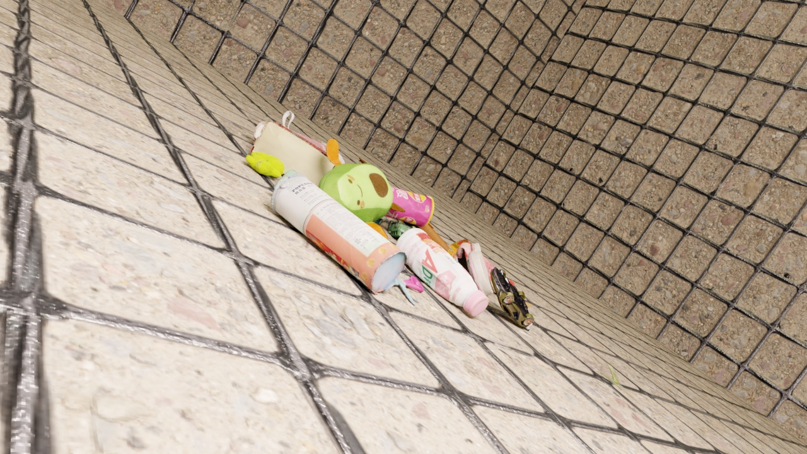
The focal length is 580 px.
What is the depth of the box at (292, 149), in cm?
118.0
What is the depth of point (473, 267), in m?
1.087
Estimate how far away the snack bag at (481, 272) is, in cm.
133.4
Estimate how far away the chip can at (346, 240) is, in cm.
81.5
